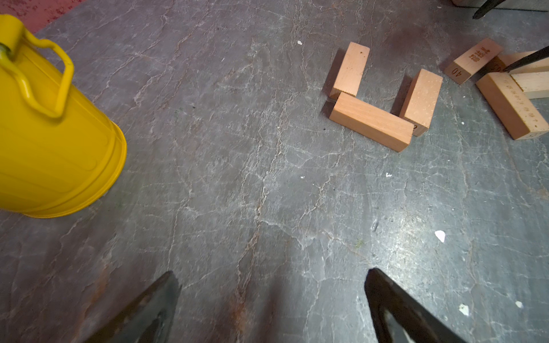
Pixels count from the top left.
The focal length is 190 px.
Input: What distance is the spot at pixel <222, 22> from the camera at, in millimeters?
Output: 253 millimeters
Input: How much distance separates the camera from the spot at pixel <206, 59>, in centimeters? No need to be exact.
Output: 23 centimeters
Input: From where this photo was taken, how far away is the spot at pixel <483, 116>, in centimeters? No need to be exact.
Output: 21 centimeters
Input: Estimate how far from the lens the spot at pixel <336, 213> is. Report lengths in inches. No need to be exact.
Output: 6 inches
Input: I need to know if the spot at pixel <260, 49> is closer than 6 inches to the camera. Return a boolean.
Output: false
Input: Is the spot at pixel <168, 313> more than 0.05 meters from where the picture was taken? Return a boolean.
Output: true
